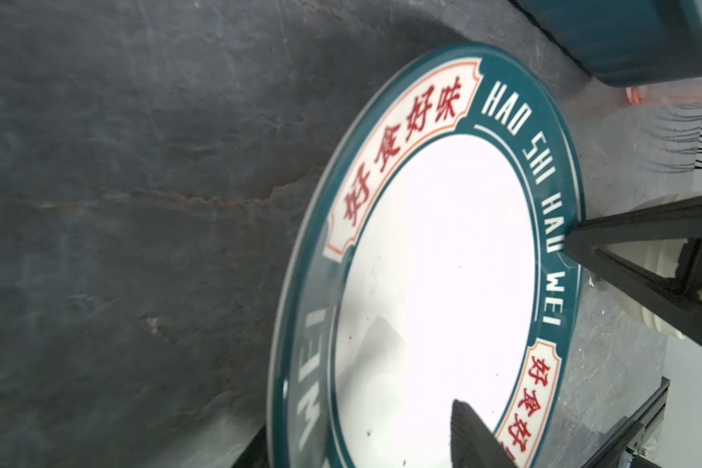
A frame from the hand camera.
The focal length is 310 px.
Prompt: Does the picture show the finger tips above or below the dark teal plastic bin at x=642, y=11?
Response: below

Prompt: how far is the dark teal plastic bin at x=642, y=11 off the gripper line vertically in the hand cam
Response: 10.9 cm up

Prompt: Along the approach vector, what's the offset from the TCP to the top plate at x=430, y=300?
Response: 5.0 cm

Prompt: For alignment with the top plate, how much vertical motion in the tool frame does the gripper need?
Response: 0.2 cm up

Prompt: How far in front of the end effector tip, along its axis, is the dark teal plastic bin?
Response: 10.8 cm

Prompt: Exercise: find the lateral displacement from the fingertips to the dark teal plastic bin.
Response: 12.4 cm to the right

